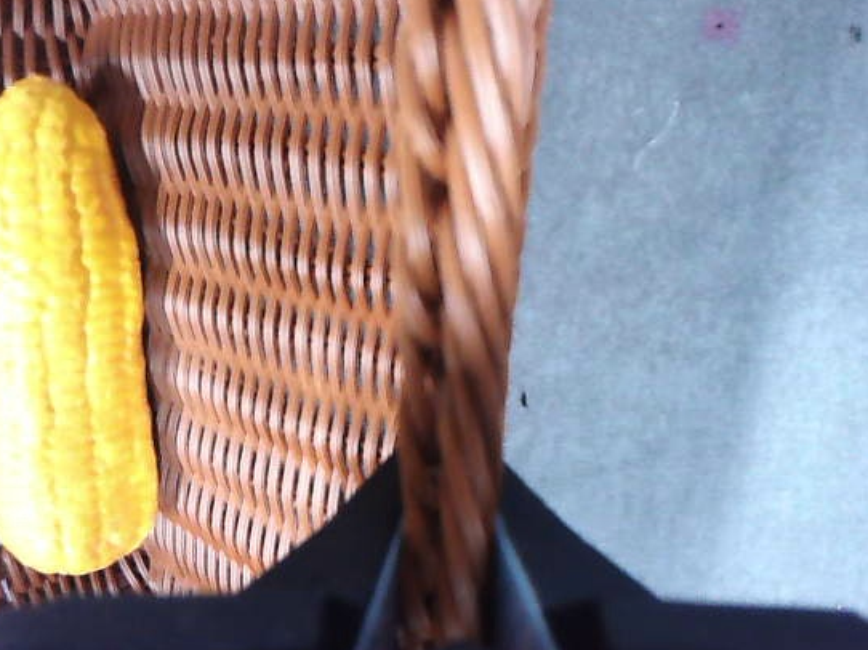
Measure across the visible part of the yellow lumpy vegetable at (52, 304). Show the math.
Physical span ≈ 12.7 cm
Edge pixels: (36, 77), (73, 573)
Apparent span = √((73 - 36)² + (573 - 77)²) = 497 px
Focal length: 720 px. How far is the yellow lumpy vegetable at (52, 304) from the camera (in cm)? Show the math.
Depth = focal length · physical span / apparent span = 720 · 12.7 / 497 = 18.4 cm
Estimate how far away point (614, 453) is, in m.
0.255
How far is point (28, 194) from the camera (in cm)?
17.4
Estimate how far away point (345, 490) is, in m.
0.167
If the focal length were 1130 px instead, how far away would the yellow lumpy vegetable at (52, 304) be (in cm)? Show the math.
Depth = focal length · physical span / apparent span = 1130 · 12.7 / 497 = 28.9 cm
